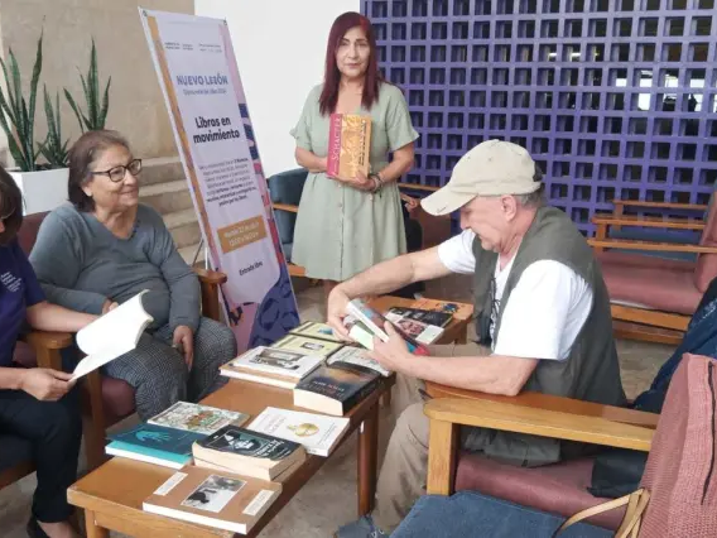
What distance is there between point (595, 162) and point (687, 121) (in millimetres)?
590

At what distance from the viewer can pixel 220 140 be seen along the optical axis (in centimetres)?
309

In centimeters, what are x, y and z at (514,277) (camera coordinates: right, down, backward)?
(38, 2, -163)

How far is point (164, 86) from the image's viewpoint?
281cm

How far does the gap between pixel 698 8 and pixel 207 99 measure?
9.67ft

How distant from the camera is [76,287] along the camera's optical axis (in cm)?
232

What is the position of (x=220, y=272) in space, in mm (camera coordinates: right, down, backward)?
(-596, 14, -2924)

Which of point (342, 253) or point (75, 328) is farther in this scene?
point (342, 253)

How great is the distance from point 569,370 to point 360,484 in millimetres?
804

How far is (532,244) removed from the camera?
1616 millimetres

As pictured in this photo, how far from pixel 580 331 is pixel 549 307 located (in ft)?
0.48

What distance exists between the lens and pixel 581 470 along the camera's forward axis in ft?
5.38

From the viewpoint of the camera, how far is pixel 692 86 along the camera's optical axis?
4.10m

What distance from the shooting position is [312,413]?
1.73 m

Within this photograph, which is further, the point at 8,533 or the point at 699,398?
the point at 8,533

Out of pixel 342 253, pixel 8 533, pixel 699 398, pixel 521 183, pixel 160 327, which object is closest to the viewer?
pixel 699 398

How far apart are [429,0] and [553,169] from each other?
1416mm

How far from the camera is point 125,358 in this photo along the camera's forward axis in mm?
2184

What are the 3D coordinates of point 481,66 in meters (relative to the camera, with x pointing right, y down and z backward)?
(0.83, -1.37, -4.56)

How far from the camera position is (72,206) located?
91.9 inches

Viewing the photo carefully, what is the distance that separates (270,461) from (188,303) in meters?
1.20

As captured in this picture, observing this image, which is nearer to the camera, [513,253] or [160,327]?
[513,253]

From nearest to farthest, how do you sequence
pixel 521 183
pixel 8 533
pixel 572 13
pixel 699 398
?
1. pixel 699 398
2. pixel 521 183
3. pixel 8 533
4. pixel 572 13
